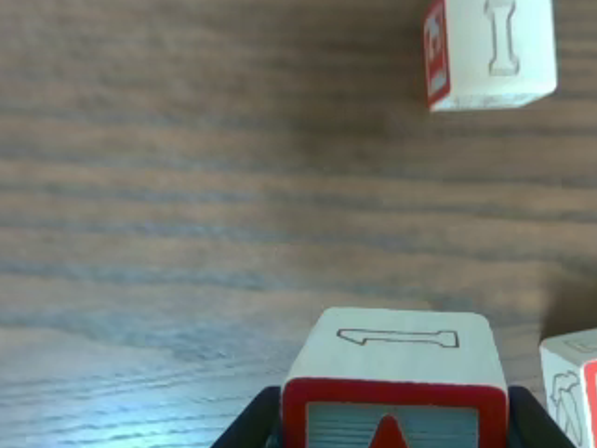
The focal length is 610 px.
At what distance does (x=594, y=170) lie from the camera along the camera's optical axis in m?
0.186

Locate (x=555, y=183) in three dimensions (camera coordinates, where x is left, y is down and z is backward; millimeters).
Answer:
(-83, -13, -186)

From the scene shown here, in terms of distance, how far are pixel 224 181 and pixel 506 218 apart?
0.089 meters

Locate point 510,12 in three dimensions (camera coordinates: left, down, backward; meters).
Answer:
(-0.057, -0.057, -0.155)

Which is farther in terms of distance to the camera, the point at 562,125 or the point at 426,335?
the point at 562,125

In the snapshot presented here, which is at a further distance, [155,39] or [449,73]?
[155,39]

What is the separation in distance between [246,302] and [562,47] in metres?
0.129

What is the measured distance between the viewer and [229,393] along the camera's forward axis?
0.613 ft

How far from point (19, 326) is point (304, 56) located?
114 millimetres

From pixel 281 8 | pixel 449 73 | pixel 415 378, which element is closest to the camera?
pixel 415 378

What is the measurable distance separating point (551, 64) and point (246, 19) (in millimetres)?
91

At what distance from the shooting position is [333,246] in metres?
0.186

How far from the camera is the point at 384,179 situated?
186mm

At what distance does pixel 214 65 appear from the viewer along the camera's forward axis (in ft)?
0.607

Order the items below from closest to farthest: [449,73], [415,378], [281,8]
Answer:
[415,378] < [449,73] < [281,8]

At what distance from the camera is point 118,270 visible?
0.611 feet

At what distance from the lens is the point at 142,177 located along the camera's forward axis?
18.5 cm

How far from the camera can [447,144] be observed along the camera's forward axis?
7.30 inches

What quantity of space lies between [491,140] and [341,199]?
52 mm

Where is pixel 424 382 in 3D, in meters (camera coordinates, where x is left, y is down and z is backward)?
(-0.016, 0.020, -0.077)

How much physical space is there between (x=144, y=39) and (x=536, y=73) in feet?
0.374

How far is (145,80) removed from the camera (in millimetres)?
185
